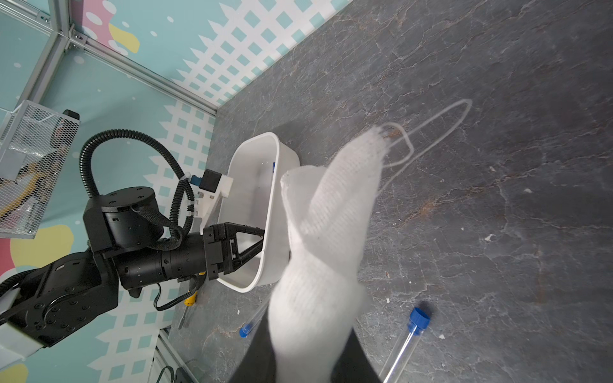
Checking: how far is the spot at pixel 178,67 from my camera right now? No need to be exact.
679 millimetres
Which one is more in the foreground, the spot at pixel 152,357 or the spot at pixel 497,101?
the spot at pixel 497,101
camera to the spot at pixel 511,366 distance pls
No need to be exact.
167 millimetres
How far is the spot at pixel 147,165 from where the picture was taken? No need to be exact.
696 millimetres
